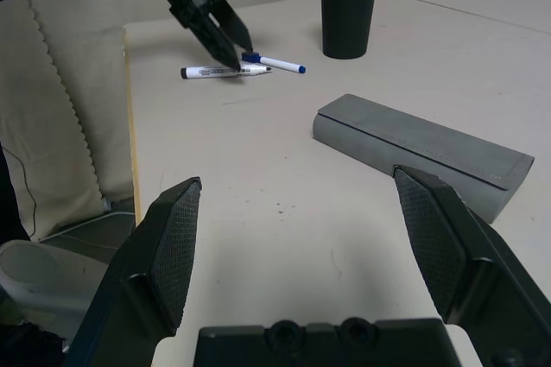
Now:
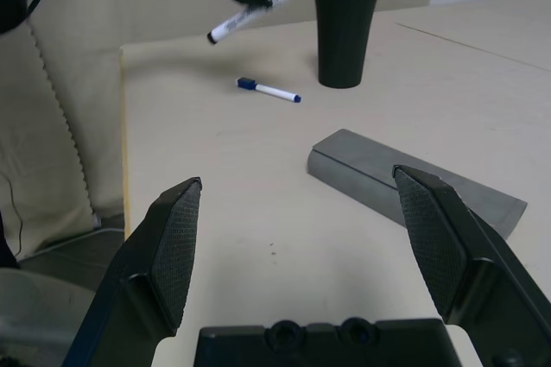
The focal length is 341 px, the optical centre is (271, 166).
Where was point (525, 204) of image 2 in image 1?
[532, 158]
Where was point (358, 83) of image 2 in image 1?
[363, 53]
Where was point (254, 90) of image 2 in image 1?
[258, 62]
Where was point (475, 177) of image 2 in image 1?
[482, 139]
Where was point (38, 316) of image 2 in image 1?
[54, 285]
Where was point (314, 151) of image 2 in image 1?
[320, 115]
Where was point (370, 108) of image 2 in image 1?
[375, 77]
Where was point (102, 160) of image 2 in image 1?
[109, 144]
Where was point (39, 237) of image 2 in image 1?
[51, 221]
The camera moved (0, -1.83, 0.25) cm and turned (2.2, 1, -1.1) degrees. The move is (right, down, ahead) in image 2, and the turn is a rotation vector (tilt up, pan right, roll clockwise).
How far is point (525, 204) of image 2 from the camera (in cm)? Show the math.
Match in image 1: (532, 158)
Lens distortion: small
With the camera's turn undone = (532, 158) rotated by (-2.2, -1, 1.1) degrees = (523, 176)
Parallax in y = 176 − 204 = -28 px
Pixels from centre = 176 − 166 = 10 px
Depth = (focal length × move down − pixels from centre × move ahead) / parallax = (341 × (-1.83) − 10 × 0.25) / (-28) = (-624.03 − 2.5) / (-28) = -626.53 / (-28) = 22.4 cm
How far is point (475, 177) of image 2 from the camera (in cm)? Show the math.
Match in image 1: (482, 139)
Lens distortion: small
With the camera's turn undone = (482, 139) rotated by (-2.2, -1, 1.1) degrees = (474, 156)
Parallax in y = 156 − 177 = -21 px
Pixels from centre = 156 − 166 = -10 px
Depth = (focal length × move down − pixels from centre × move ahead) / parallax = (341 × (-1.83) − (-10) × 0.25) / (-21) = (-624.03 − (-2.5)) / (-21) = -621.53 / (-21) = 29.6 cm
